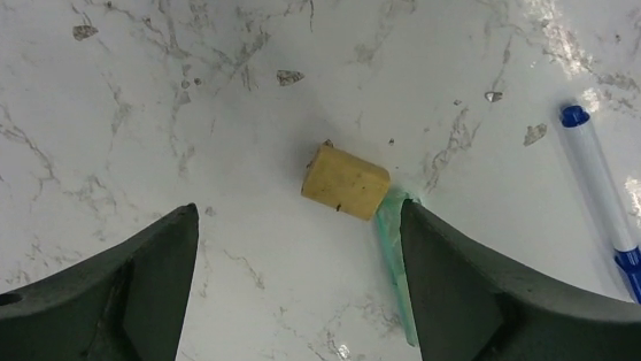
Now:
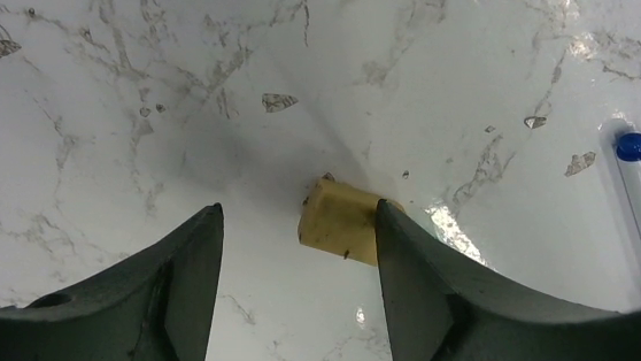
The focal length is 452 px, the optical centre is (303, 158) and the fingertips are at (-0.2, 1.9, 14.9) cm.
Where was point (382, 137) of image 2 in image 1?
[371, 108]
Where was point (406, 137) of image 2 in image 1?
[390, 108]
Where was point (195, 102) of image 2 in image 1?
[225, 77]
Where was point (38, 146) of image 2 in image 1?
[99, 114]
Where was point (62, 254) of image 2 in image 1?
[105, 213]
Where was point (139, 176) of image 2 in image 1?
[176, 140]
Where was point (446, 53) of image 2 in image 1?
[418, 38]
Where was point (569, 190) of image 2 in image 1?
[528, 158]
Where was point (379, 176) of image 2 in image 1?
[369, 143]
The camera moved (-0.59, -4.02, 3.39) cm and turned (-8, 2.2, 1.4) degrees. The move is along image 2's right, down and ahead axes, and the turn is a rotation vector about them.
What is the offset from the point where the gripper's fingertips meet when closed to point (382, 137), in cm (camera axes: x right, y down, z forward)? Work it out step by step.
Same point in image 1: (371, 108)
Lens distortion: small
Without the rotation = (371, 108) rotated by (8, -2.2, -1.4) degrees = (353, 42)
Disparity in y = 42 - 137 = -95 px
Pixels from centre = 42 - 158 = -116 px
Depth = (focal length × move down - pixels from centre × move ahead) / disparity = (452 × (-4.02) - (-116) × 3.39) / (-95) = (-1817.04 - (-393.24)) / (-95) = -1423.8 / (-95) = 15.0 cm
Right of the camera = (x - centre x) × depth / focal length = (382 - 303) × 15.0 / 452 = 2.6 cm
Down from the camera = (y - centre y) × depth / focal length = (137 - 158) × 15.0 / 452 = -0.7 cm
Offset = (right, down, depth) - fingertips = (2.6, -0.7, 15.0) - (-0.2, 1.9, 14.9) = (2.8, -2.6, 0.1) cm
Between the fingers? no
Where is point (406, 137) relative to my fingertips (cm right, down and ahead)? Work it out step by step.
Same point in image 1: (390, 108)
Lens distortion: small
Without the rotation = (390, 108) rotated by (8, -2.2, -1.4) degrees = (372, 41)
Disparity in y = 41 - 137 = -96 px
Pixels from centre = 41 - 158 = -117 px
Depth = (focal length × move down - pixels from centre × move ahead) / disparity = (452 × (-4.02) - (-117) × 3.39) / (-96) = (-1817.04 - (-396.63)) / (-96) = -1420.41 / (-96) = 14.8 cm
Right of the camera = (x - centre x) × depth / focal length = (406 - 303) × 14.8 / 452 = 3.4 cm
Down from the camera = (y - centre y) × depth / focal length = (137 - 158) × 14.8 / 452 = -0.7 cm
Offset = (right, down, depth) - fingertips = (3.4, -0.7, 14.8) - (-0.2, 1.9, 14.9) = (3.6, -2.6, -0.1) cm
Between the fingers? no
